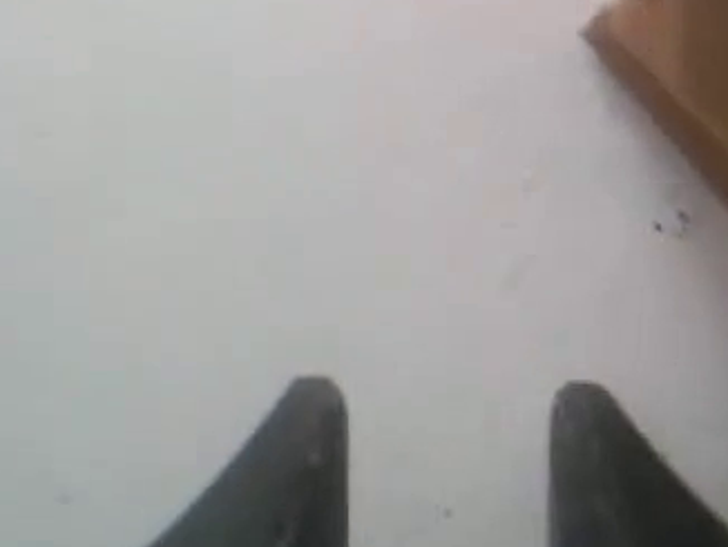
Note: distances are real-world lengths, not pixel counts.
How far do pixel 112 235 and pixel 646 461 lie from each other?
0.325ft

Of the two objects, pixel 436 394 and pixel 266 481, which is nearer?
pixel 266 481

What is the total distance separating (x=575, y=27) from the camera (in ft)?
0.568

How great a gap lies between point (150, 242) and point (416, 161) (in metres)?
0.043

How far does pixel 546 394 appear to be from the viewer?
0.553 ft

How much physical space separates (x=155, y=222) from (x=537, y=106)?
0.204 ft

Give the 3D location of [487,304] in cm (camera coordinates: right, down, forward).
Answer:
(1.9, 0.5, 17.0)

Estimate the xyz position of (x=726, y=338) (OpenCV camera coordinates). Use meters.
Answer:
(0.056, 0.010, 0.168)

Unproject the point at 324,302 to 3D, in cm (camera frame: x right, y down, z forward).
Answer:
(-0.6, 0.4, 17.0)

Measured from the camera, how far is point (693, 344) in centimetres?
16.8

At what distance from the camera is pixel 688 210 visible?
0.170m

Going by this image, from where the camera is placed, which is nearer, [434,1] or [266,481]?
[266,481]

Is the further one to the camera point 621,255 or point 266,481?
point 621,255

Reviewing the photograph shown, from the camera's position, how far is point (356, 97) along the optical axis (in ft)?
0.568

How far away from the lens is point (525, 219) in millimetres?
171

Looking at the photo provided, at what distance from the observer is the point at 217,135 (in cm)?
17.3

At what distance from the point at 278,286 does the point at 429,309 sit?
0.023 meters

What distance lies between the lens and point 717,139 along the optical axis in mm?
160

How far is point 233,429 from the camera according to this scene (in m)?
0.169

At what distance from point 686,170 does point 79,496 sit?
0.341 feet

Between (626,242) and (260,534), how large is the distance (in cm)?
9.8
